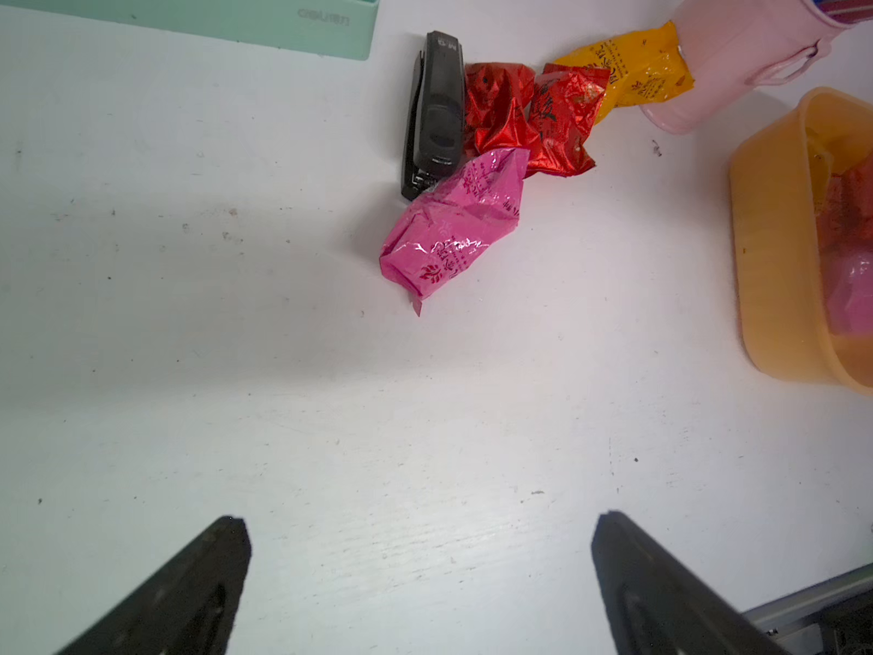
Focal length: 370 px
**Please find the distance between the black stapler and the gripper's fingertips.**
0.22 m

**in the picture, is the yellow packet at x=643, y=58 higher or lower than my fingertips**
Higher

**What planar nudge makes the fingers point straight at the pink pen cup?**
Right by 0.24 m, then up by 0.14 m

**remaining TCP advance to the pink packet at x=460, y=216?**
0.16 m

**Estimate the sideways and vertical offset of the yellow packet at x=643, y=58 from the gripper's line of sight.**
Right by 0.17 m, then up by 0.13 m

